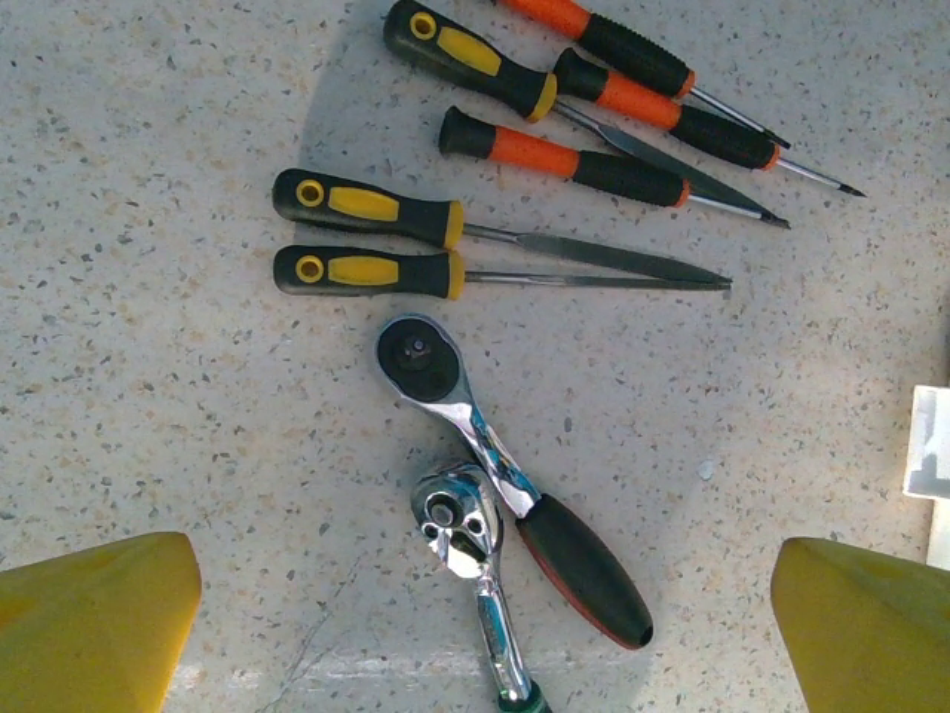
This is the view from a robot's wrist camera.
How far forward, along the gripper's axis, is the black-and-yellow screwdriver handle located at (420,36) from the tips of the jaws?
14.2 cm
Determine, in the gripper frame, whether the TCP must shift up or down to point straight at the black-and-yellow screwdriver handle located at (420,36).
up
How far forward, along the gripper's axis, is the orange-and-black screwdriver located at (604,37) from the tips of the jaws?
16.7 cm
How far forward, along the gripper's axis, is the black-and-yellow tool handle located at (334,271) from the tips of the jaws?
10.6 cm
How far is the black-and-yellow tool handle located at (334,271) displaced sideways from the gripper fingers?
left 4.7 cm
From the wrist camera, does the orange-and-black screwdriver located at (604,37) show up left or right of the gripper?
right
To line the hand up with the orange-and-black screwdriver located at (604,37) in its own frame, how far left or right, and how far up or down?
right 4.2 cm, up 8.1 cm
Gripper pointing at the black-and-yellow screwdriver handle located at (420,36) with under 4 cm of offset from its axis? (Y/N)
N
